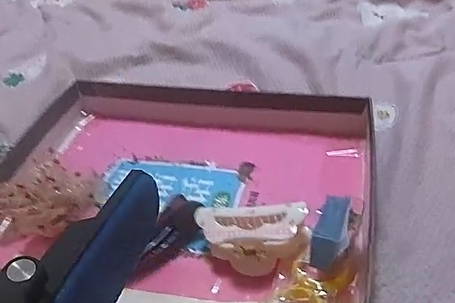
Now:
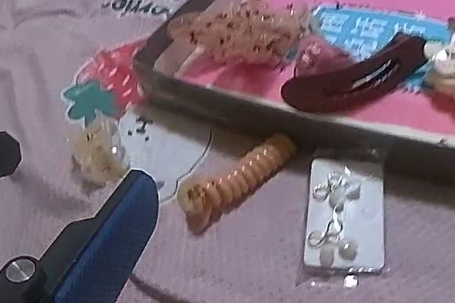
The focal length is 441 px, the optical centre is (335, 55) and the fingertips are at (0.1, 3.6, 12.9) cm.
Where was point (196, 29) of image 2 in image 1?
[0, 200]
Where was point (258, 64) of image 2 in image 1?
[53, 236]
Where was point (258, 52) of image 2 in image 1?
[51, 225]
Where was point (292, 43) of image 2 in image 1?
[83, 212]
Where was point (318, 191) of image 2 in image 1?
out of view
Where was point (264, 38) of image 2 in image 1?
[55, 211]
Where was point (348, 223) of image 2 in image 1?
out of view
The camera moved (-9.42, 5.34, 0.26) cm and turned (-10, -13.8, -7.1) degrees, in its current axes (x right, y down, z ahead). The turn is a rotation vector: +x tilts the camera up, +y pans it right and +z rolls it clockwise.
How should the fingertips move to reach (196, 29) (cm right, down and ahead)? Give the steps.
Match in image 1: (0, 200)
Lens distortion: too large to triangulate
Estimated depth ≈ 31.8 cm
Right of the camera ≈ -10.4 cm
Down from the camera ≈ -2.0 cm
Offset = (right, down, depth) - fingertips = (-10.4, -2.0, 31.8) - (0.1, 3.6, 12.9) = (-10.5, -5.6, 18.9) cm
If I closed now, would that point be between the fingertips? no
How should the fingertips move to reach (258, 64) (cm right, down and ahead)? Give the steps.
Match in image 1: (53, 236)
Lens distortion: too large to triangulate
Estimated depth ≈ 33.0 cm
Right of the camera = (x - centre x) · depth / focal length = (258 - 335) · 33.0 / 441 = -5.8 cm
Down from the camera = (y - centre y) · depth / focal length = (64 - 55) · 33.0 / 441 = 0.7 cm
Offset = (right, down, depth) - fingertips = (-5.8, 0.7, 33.0) - (0.1, 3.6, 12.9) = (-5.9, -2.9, 20.1) cm
If I closed now, would that point be between the fingertips? no
